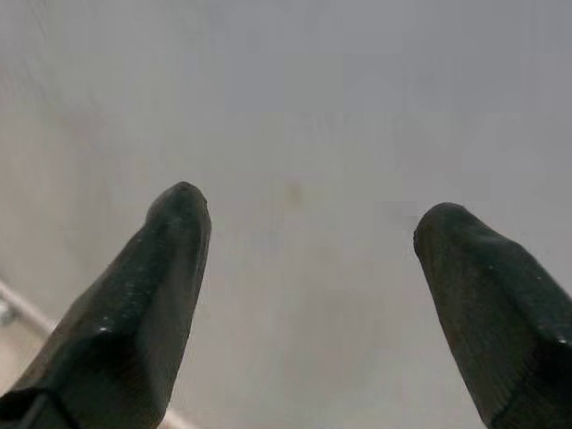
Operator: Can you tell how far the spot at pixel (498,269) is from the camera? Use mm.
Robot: 69 mm
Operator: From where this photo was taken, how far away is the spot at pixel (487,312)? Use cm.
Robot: 6.9 cm
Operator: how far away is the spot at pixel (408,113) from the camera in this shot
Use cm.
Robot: 18.6 cm
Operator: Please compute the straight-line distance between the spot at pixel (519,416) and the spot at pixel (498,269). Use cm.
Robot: 2.4 cm
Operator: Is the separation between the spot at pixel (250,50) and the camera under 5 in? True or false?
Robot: false
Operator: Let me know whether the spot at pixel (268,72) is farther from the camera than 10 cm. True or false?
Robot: true
